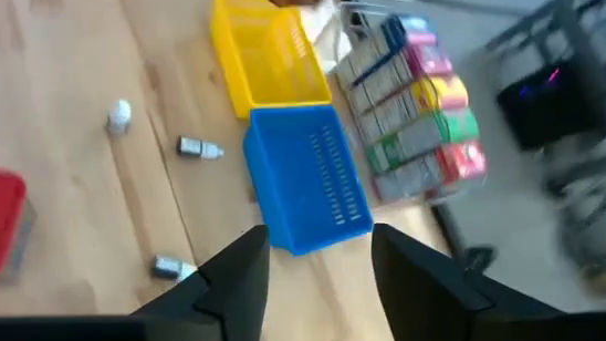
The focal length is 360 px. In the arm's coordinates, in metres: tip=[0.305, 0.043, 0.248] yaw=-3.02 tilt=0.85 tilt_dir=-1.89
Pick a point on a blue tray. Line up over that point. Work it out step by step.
Blue tray: pixel (307, 178)
Going straight down, the gripper lands at: (181, 301)
Error right in the picture: about 0.135 m
Error up in the picture: about 0.148 m
Picture right, in the arm's axes = (cos(yaw), sin(yaw)) = (cos(-3.02), sin(-3.02)) = (-0.993, -0.121)
Picture up, in the arm's axes = (-sin(yaw), cos(yaw)) = (0.121, -0.993)
Move = error right * picture right + error up * picture up = 0.135 * (-0.993, -0.121) + 0.148 * (0.121, -0.993) = (-0.116, -0.163) m
New position = tip + move = (0.305, 0.043) + (-0.116, -0.163) = (0.189, -0.120) m
Distance to move = sqrt((-0.116)^2 + (-0.163)^2) = 0.200 m
Lined up to begin with (within 0.02 m)? 0.200 >= 0.02, so no
